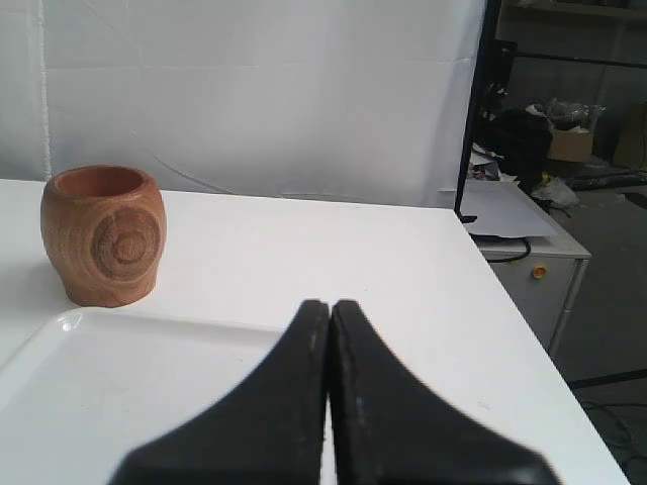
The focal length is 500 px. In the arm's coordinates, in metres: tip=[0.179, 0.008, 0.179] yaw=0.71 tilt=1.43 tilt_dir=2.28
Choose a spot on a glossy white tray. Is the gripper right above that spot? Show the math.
Glossy white tray: at (110, 389)
Where the gripper would land: below the picture
Offset right in the picture ≈ -0.137 m
Offset up in the picture ≈ 0.176 m
Picture right, in the arm's axes = (cos(yaw), sin(yaw)) = (cos(0.71), sin(0.71)) = (0.758, 0.652)
Picture up, in the arm's axes = (-sin(yaw), cos(yaw)) = (-0.652, 0.758)
Move = offset right · picture right + offset up · picture up = -0.137 · (0.758, 0.652) + 0.176 · (-0.652, 0.758) = (-0.219, 0.044) m
New position = tip + move = (0.179, 0.008) + (-0.219, 0.044) = (-0.040, 0.052) m
Distance to move = √((-0.219)² + 0.044²) = 0.223 m
Lined up (within 0.02 m)? 0.223 ≥ 0.02, so no
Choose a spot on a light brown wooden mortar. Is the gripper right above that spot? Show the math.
Light brown wooden mortar: at (104, 235)
Where the gripper would land: below the picture
Offset right in the picture ≈ -0.170 m
Offset up in the picture ≈ 0.272 m
Picture right, in the arm's axes = (cos(yaw), sin(yaw)) = (cos(0.71), sin(0.71)) = (0.758, 0.652)
Picture up, in the arm's axes = (-sin(yaw), cos(yaw)) = (-0.652, 0.758)
Move = offset right · picture right + offset up · picture up = -0.170 · (0.758, 0.652) + 0.272 · (-0.652, 0.758) = (-0.306, 0.095) m
New position = tip + move = (0.179, 0.008) + (-0.306, 0.095) = (-0.127, 0.103) m
Distance to move = √((-0.306)² + 0.095²) = 0.320 m
Lined up (within 0.02 m)? 0.320 ≥ 0.02, so no
